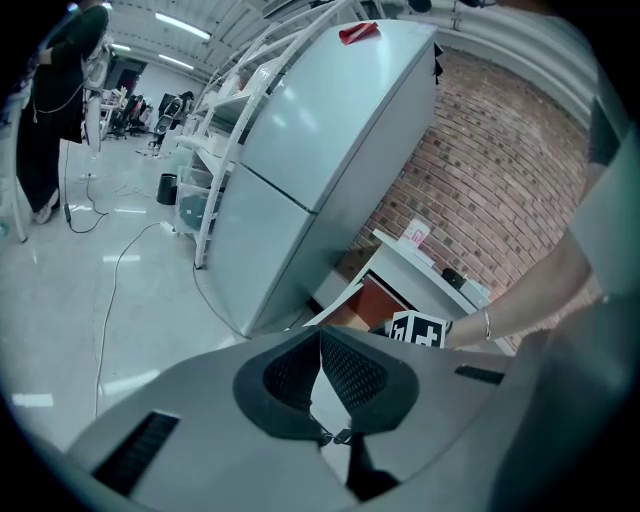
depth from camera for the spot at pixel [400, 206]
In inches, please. It's 31 inches away.
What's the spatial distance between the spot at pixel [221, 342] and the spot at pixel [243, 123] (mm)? Around 992 millimetres.
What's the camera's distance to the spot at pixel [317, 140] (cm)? Approximately 36 centimetres.
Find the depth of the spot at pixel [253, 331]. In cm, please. About 66 centimetres.
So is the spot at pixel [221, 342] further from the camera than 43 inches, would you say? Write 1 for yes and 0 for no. 0
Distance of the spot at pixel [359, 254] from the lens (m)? 0.93 metres from the camera.
